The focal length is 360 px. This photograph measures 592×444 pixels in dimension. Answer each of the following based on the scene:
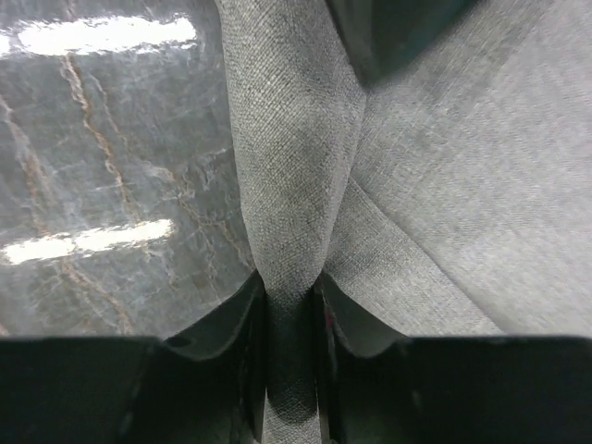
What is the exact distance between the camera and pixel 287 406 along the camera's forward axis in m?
0.127

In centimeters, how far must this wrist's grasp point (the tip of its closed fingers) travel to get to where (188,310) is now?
4.5

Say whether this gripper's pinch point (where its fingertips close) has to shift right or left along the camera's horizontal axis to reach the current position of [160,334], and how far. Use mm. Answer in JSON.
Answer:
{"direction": "left", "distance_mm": 54}

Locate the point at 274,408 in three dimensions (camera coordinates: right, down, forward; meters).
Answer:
(-0.007, 0.066, 0.127)

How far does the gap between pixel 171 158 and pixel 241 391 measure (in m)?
0.088

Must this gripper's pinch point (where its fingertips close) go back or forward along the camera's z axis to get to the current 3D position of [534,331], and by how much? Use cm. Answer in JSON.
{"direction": "forward", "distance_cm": 4.2}

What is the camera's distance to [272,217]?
0.401 ft

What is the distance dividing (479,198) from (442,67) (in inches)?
2.40

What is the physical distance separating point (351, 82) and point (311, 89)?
18 mm

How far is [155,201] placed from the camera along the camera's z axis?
5.36 inches

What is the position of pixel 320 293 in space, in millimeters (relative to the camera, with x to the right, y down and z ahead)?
(8, 22, 113)

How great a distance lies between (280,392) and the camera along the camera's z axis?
0.126 meters

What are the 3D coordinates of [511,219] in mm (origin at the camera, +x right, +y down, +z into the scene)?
(104, -2, 172)

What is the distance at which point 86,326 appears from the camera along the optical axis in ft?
0.471

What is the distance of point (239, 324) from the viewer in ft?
0.283

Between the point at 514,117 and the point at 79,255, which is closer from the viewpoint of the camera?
the point at 79,255

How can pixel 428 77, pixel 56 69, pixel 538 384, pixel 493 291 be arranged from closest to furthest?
pixel 538 384 < pixel 56 69 < pixel 428 77 < pixel 493 291

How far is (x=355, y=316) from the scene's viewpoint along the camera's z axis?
91mm

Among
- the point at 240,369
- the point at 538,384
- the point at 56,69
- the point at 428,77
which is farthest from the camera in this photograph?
the point at 428,77

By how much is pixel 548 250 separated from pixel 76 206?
21.5 cm

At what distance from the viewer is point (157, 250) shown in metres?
0.141

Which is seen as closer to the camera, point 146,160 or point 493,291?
point 146,160

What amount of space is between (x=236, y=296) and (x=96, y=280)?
0.068 m

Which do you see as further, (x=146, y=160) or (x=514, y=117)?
(x=514, y=117)

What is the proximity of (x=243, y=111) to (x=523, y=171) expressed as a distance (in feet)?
0.435

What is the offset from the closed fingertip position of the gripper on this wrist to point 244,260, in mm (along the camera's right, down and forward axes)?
(-19, -5, 1)

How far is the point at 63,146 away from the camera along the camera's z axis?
0.125 metres
